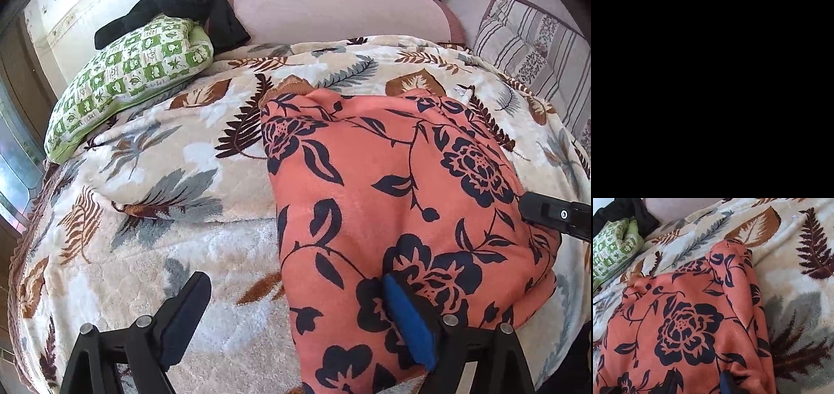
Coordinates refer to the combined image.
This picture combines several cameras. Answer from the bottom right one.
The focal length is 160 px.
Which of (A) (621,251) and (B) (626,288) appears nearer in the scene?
(B) (626,288)

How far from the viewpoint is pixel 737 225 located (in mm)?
352

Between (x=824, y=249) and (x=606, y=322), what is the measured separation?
1.703ft

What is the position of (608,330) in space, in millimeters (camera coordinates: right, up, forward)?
(-151, -44, 199)

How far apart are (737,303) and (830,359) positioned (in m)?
0.10

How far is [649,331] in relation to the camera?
6.76 inches

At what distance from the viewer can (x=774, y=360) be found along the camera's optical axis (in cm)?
13.3

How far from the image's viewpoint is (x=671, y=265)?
1.253 feet

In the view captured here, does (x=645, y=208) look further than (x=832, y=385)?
Yes

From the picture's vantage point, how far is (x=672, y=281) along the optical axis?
0.20m

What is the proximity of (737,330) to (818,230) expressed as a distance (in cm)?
23.5

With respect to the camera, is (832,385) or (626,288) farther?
(626,288)

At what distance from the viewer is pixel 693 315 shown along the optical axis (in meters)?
0.16

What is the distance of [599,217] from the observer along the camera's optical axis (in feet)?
1.88

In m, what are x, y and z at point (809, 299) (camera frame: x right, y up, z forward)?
(0.103, 0.001, 0.157)

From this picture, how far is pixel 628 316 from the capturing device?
19.7 cm

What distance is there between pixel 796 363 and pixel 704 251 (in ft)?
0.93
